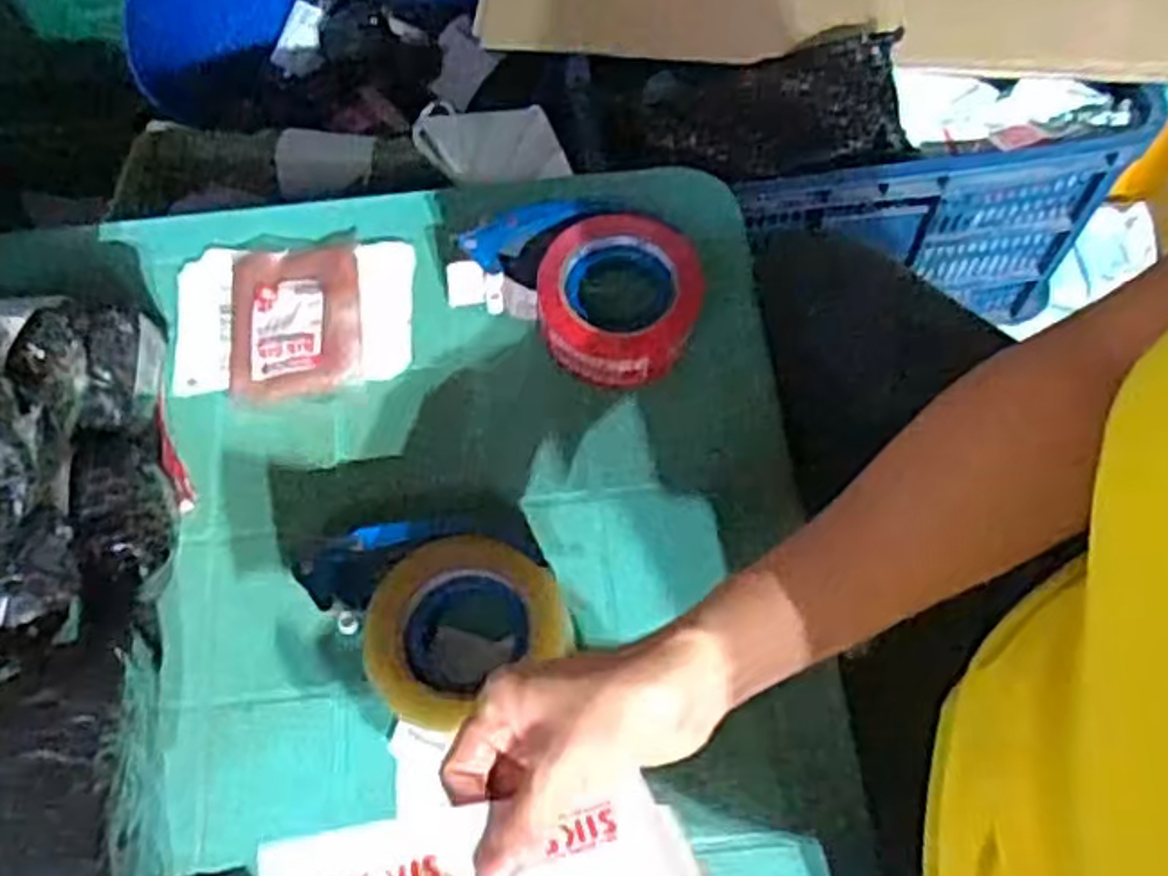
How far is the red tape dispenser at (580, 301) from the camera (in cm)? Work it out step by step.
Endpoints: (458, 264), (701, 264)
Physical span: about 17.2 cm
Apparent span = 701 - 458 = 243 px
Focal length: about 1060 px
Depth = focal length * physical span / apparent span = 1060 * 17.2 / 243 = 75.0 cm
